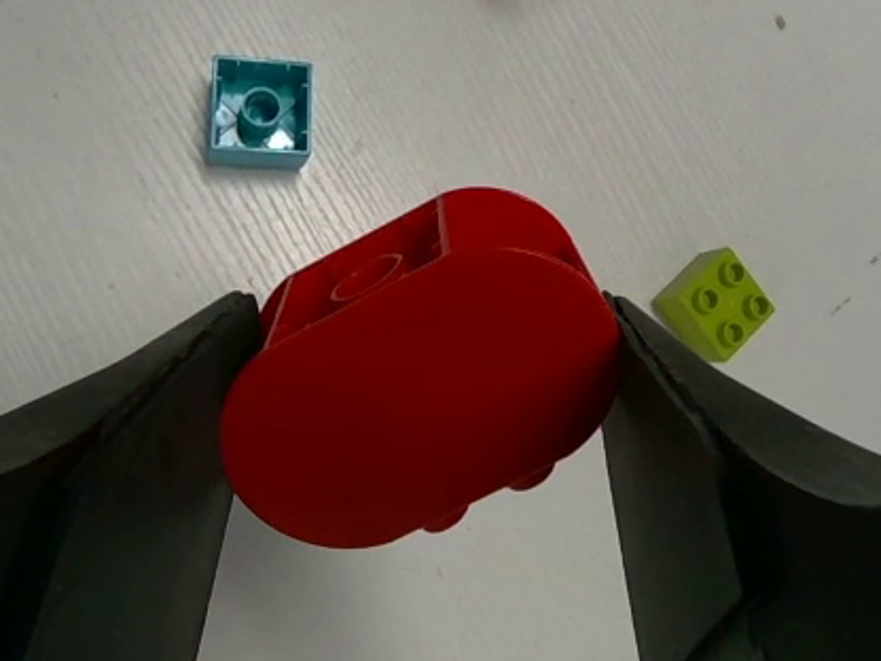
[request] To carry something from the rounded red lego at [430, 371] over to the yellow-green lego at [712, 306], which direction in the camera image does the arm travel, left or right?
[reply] right
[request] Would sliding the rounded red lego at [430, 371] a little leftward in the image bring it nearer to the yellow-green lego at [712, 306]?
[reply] no
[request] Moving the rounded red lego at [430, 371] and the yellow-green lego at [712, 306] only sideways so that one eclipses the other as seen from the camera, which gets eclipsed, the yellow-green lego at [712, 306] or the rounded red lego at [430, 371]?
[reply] the yellow-green lego
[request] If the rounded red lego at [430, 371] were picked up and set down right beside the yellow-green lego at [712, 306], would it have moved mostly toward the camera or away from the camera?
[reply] away from the camera
